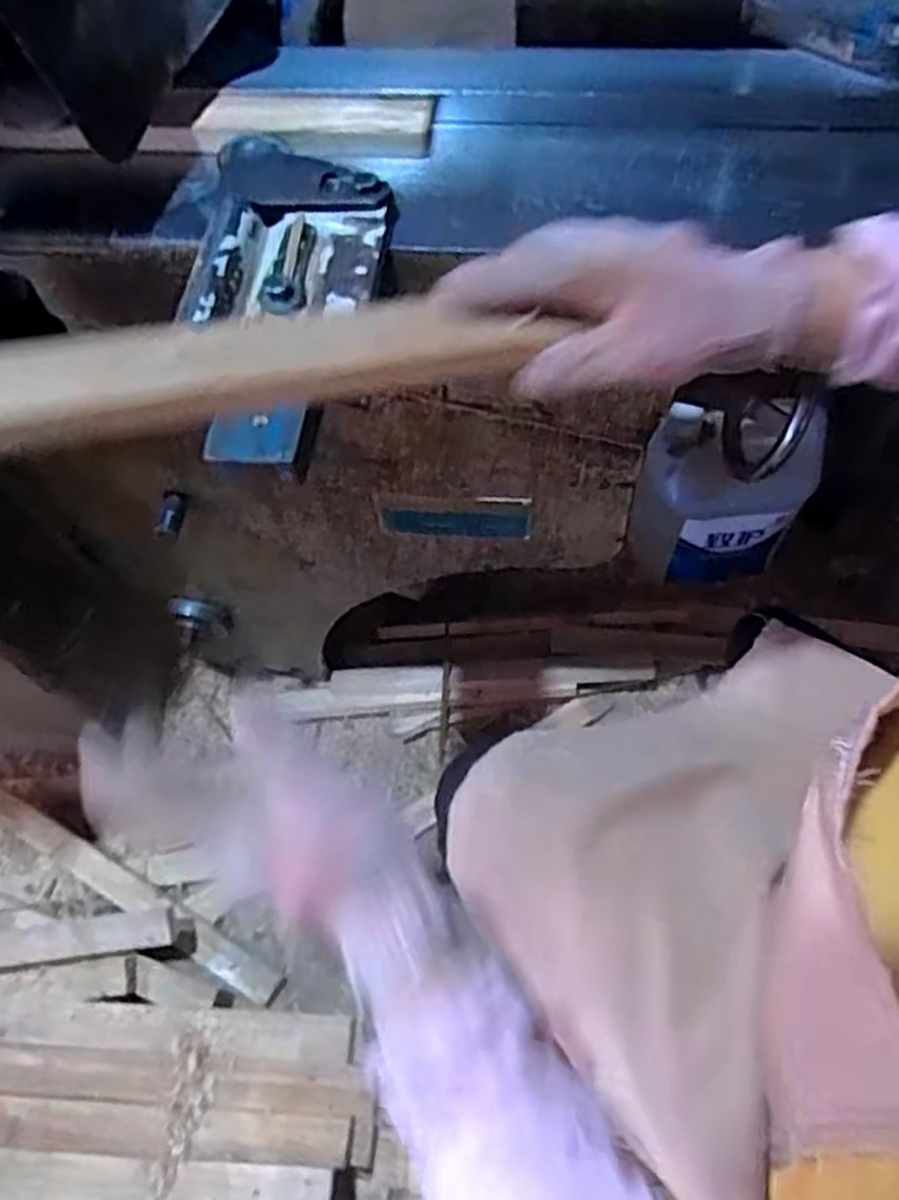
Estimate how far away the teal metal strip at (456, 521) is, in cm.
80.8
